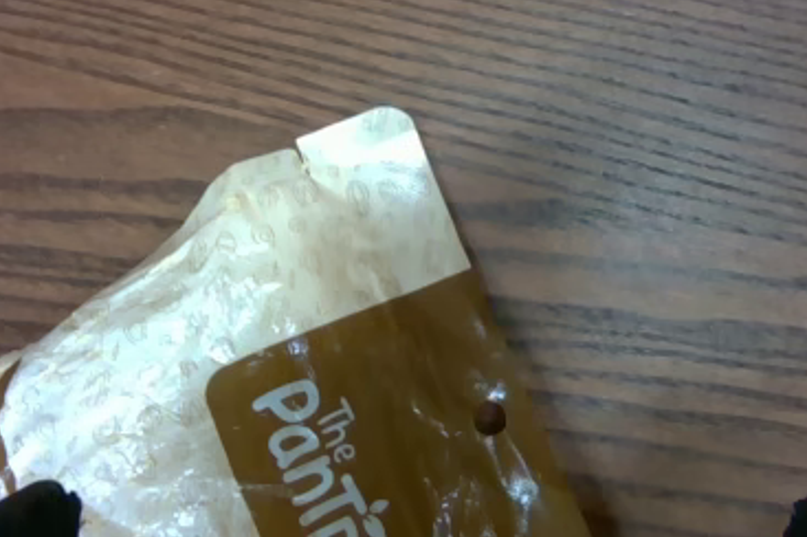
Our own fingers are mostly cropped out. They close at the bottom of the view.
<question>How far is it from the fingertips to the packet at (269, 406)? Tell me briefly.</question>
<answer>About 7.0 cm straight-line.</answer>
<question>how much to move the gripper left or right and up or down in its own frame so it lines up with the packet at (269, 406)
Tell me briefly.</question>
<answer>It's 4.0 cm left and 2.0 cm down.</answer>
